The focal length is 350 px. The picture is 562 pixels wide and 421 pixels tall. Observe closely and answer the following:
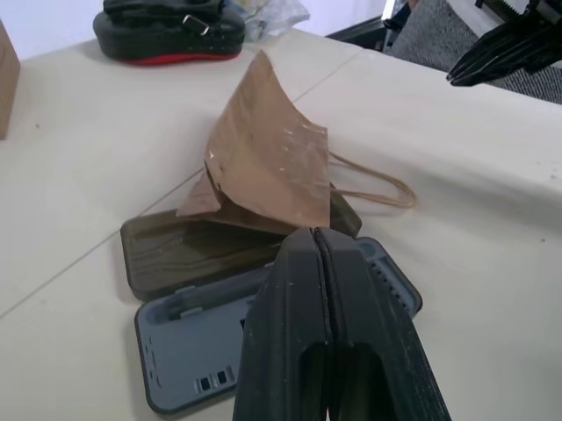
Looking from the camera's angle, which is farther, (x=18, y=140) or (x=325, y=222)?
(x=18, y=140)

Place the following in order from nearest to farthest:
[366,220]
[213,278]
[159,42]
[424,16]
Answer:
[213,278] < [366,220] < [159,42] < [424,16]

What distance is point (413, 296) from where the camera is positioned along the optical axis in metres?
0.26

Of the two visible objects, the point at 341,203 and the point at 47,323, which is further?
the point at 341,203

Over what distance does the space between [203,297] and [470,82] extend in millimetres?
246

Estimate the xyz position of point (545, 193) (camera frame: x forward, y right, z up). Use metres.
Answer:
(0.399, 0.312, 0.026)

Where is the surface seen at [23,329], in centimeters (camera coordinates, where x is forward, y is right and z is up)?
(23.6, -17.6, -7.9)

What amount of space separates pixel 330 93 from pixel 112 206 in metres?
0.37

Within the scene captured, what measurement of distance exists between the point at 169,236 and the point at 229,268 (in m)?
0.06

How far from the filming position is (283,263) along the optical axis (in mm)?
73

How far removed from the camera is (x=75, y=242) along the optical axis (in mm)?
294

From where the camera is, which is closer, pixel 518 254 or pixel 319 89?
pixel 518 254

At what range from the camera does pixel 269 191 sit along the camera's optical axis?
0.29 meters

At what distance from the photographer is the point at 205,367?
0.21 meters

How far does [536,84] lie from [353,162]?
486mm

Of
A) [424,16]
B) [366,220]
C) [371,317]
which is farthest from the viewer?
[424,16]

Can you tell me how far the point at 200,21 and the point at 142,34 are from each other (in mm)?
90

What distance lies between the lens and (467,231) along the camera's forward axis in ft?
1.12

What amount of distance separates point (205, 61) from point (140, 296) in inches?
18.24

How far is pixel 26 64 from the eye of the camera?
1.728ft

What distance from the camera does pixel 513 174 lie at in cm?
41.9

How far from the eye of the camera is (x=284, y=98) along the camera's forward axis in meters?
0.41

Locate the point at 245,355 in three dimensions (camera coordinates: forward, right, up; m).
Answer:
(0.061, -0.006, -0.025)
